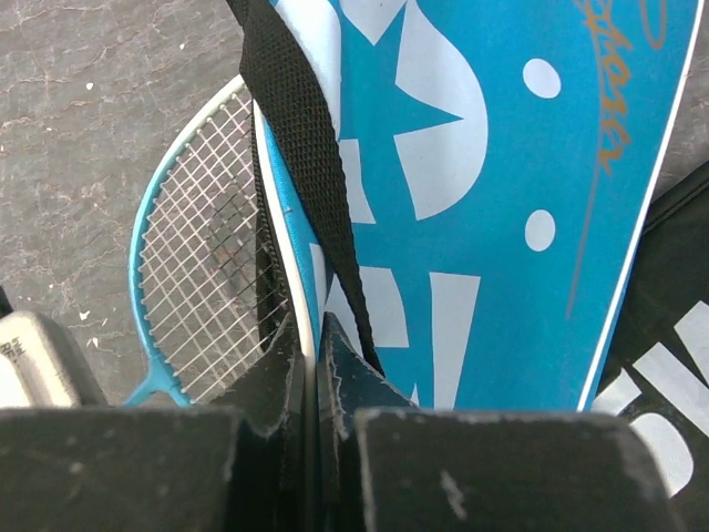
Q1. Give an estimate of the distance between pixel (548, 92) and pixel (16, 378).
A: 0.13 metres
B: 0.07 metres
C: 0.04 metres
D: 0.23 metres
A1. D

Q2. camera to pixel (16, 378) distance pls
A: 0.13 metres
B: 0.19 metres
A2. A

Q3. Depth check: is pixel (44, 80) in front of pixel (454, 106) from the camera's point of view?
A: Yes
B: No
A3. B

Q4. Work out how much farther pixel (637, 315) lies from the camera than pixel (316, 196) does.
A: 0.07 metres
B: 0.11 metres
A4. B

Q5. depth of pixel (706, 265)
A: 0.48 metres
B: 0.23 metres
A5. B

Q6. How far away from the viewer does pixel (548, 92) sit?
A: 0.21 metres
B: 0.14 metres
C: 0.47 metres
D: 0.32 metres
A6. A

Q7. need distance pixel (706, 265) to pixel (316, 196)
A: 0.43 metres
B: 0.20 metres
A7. B

